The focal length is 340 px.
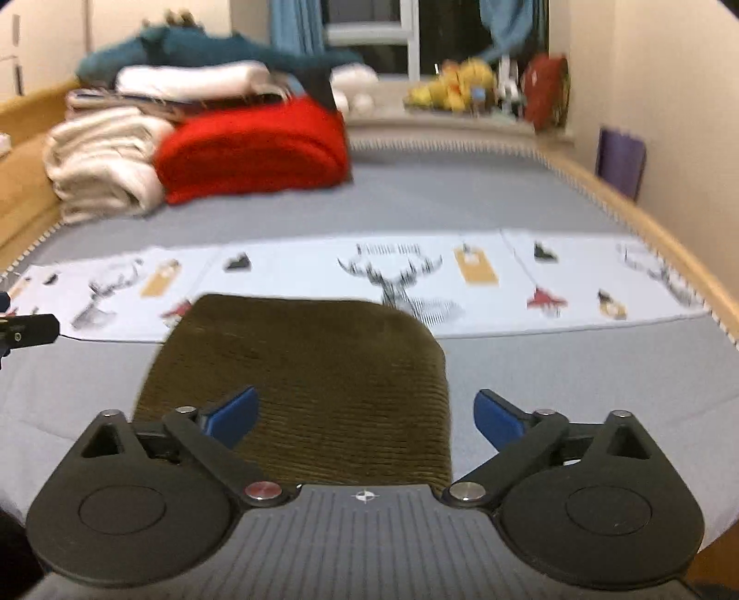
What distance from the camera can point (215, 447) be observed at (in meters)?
0.07

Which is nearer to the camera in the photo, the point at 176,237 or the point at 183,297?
the point at 183,297

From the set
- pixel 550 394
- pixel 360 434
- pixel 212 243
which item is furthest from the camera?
pixel 212 243

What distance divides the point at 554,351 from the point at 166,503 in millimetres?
505

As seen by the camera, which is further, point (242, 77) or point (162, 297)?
point (242, 77)

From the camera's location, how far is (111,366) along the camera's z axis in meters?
0.45

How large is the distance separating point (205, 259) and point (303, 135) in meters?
0.44

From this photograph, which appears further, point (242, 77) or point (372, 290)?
point (242, 77)

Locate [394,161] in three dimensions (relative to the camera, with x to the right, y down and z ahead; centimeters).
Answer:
(11.1, -53.9, 118.5)

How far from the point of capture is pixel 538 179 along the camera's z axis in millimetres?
1052

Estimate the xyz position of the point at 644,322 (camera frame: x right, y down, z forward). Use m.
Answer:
(0.503, 0.023, 0.472)

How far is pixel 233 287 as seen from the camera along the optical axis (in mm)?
604

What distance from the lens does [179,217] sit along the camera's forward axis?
2.981 feet

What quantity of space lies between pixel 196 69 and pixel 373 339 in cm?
114.0

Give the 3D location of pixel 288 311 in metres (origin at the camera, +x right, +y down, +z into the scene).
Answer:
(-0.096, 0.002, 0.441)

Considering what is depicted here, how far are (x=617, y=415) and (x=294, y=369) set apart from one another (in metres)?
0.35

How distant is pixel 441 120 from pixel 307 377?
4.360 feet

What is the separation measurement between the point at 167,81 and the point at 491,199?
1.12 metres

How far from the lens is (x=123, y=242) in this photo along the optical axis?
81.8 cm

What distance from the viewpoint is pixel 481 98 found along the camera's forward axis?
132.9 centimetres

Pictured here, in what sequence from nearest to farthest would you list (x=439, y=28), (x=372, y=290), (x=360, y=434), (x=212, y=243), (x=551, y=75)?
1. (x=360, y=434)
2. (x=372, y=290)
3. (x=212, y=243)
4. (x=551, y=75)
5. (x=439, y=28)

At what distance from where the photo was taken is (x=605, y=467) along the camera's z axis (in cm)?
5.5

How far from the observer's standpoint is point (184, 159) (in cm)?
87.8
